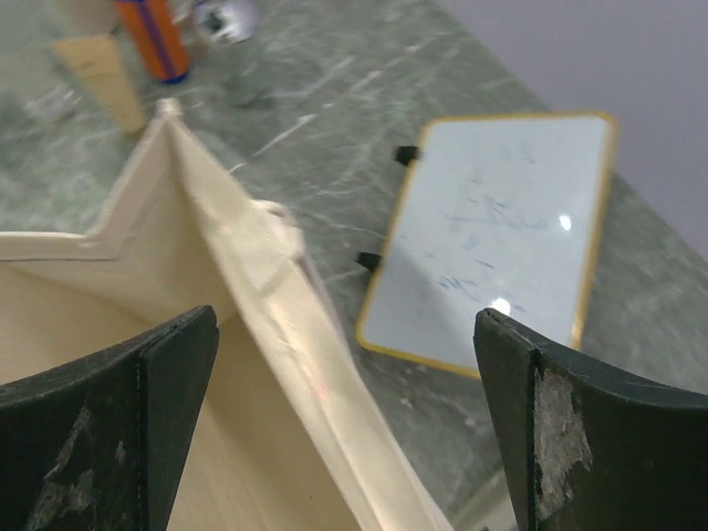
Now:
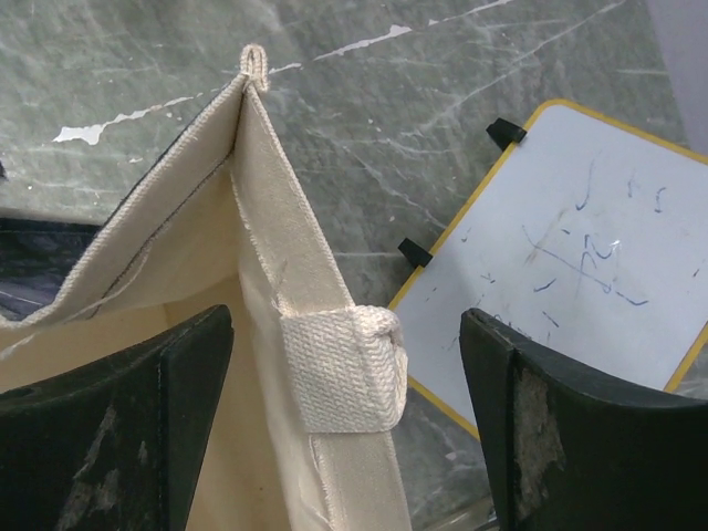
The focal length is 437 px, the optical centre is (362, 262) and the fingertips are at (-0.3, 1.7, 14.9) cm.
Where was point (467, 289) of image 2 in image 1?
[418, 270]
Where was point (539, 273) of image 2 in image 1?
[465, 237]
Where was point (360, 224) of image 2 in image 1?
[322, 256]
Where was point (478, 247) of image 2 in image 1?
[415, 237]
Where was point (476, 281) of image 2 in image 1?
[422, 262]
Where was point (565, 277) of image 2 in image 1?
[485, 231]
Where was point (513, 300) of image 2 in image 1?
[454, 263]
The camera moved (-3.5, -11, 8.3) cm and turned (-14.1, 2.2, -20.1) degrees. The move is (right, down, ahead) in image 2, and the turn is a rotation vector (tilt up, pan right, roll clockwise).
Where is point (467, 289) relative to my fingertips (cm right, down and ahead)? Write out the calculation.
Same point in image 1: (418, 270)
Lens distortion: small
Without the rotation = (418, 270) rotated by (14.1, -2.2, 20.1) degrees = (415, 180)
Shift in y = 180 − 289 = -109 px
Pixels from centre = 180 − 262 = -82 px
Depth = (focal length × move down − pixels from centre × move ahead) ÷ shift = (437 × (-11) − (-82) × 8.3) ÷ (-109) = (-4807 − (-680.6)) ÷ (-109) = -4126.4 ÷ (-109) = 37.9 cm
Right of the camera = (x − centre x) × depth ÷ focal length = (467 − 362) × 37.9 ÷ 437 = 9.1 cm
Down from the camera = (y − centre y) × depth ÷ focal length = (289 − 262) × 37.9 ÷ 437 = 2.3 cm
From the fingertips = (right, down, depth) − fingertips = (9.1, 2.3, 37.9) − (-0.3, 1.7, 14.9) = (9.4, 0.6, 23.0) cm
Between the fingers? no
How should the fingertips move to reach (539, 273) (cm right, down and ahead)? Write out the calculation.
Same point in image 1: (465, 237)
Lens distortion: small
Without the rotation = (465, 237) rotated by (14.1, -2.2, 20.1) degrees = (472, 164)
Shift in y = 164 − 273 = -109 px
Pixels from centre = 164 − 262 = -98 px
Depth = (focal length × move down − pixels from centre × move ahead) ÷ shift = (437 × (-11) − (-98) × 8.3) ÷ (-109) = (-4807 − (-813.4)) ÷ (-109) = -3993.6 ÷ (-109) = 36.6 cm
Right of the camera ≈ 15.0 cm
Down from the camera ≈ 1.0 cm
From the fingertips = (right, down, depth) − fingertips = (15.0, 1.0, 36.6) − (-0.3, 1.7, 14.9) = (15.3, -0.7, 21.7) cm
Between the fingers? no
